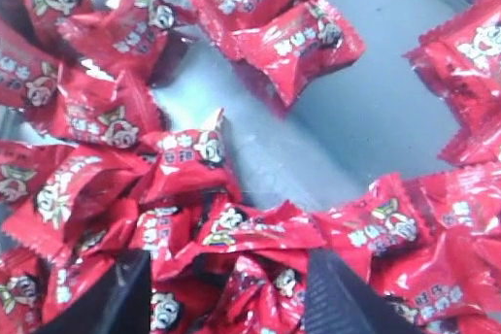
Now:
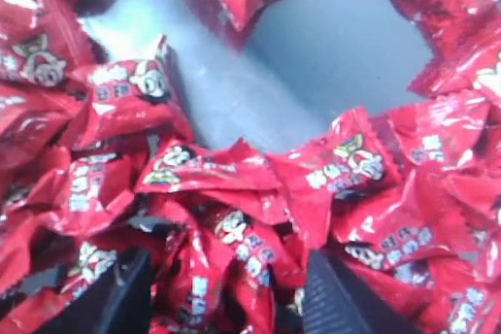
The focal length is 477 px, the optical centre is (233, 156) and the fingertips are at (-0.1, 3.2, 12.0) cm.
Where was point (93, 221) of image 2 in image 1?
[164, 269]
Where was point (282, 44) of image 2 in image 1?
[323, 115]
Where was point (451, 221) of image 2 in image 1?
[481, 282]
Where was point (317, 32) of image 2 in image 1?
[355, 105]
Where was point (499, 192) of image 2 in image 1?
out of view
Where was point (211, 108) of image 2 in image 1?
[259, 171]
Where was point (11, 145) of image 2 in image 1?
[87, 197]
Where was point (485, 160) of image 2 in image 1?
out of view
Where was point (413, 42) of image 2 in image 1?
[441, 115]
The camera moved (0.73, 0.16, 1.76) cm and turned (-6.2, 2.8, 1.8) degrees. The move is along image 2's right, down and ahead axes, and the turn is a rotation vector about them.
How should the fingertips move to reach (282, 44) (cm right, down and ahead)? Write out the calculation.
Same point in image 1: (323, 115)
Lens distortion: small
With the camera's turn undone = (323, 115) rotated by (6.2, -2.8, -1.8) degrees = (298, 60)
Parallax in x = 298 - 282 = 16 px
Pixels from centre = 298 - 233 = 65 px
Depth = (focal length * move right - pixels from centre * move ahead) / parallax = (477 * 0.73 - 65 * 1.76) / 16 = (348.21 - 114.4) / 16 = 233.81 / 16 = 14.6 cm
Right of the camera = (x - centre x) * depth / focal length = (282 - 233) * 14.6 / 477 = 1.5 cm
Down from the camera = (y - centre y) * depth / focal length = (44 - 156) * 14.6 / 477 = -3.4 cm
Offset = (right, down, depth) - fingertips = (1.5, -3.4, 14.6) - (-0.1, 3.2, 12.0) = (1.6, -6.6, 2.6) cm
Is that point where the fingertips would close? no
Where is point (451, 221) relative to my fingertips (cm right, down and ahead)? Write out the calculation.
Same point in image 1: (481, 282)
Lens distortion: small
With the camera's turn undone = (481, 282) rotated by (6.2, -2.8, -1.8) degrees = (450, 219)
Parallax in y = 219 - 221 = -2 px, too small to triangulate
Estimated depth ≈ 12.7 cm
Right of the camera = (x - centre x) * depth / focal length = (451 - 233) * 12.7 / 477 = 5.8 cm
Down from the camera = (y - centre y) * depth / focal length = (221 - 156) * 12.7 / 477 = 1.7 cm
Offset = (right, down, depth) - fingertips = (5.8, 1.7, 12.7) - (-0.1, 3.2, 12.0) = (5.9, -1.5, 0.7) cm
Is that point where the fingertips would close? no
